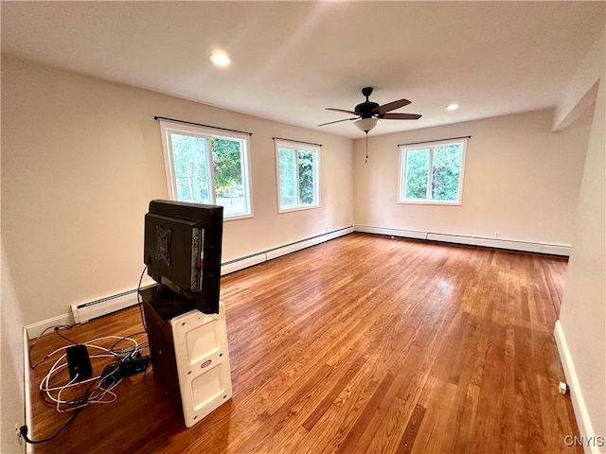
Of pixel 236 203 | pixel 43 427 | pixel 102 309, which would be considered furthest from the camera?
pixel 236 203

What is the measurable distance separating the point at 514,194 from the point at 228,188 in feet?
16.5

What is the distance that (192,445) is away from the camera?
4.32ft

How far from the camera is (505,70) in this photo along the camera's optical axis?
2537 millimetres

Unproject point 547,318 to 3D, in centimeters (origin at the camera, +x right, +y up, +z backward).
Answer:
(241, -90, -244)

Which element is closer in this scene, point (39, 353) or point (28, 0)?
point (28, 0)

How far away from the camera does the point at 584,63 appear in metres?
2.29

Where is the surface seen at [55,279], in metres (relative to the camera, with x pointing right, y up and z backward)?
(-2.40, -0.51, -2.40)

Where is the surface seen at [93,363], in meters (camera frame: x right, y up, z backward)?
(-1.65, -1.08, -1.95)

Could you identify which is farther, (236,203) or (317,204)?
(317,204)

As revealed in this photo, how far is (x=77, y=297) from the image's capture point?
8.29 feet

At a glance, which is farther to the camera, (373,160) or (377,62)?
(373,160)

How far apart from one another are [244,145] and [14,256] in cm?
287

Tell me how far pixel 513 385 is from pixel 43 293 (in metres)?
3.97

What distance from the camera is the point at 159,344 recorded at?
155cm

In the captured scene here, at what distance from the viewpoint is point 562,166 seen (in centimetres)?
402

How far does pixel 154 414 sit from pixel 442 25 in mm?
3228

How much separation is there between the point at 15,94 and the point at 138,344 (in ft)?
7.77

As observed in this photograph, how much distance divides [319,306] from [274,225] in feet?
7.06

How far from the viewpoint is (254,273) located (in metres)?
3.81

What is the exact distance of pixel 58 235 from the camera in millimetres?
2381

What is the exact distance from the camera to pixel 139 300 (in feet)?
8.88

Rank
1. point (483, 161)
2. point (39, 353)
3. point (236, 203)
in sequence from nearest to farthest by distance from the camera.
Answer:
point (39, 353) < point (236, 203) < point (483, 161)
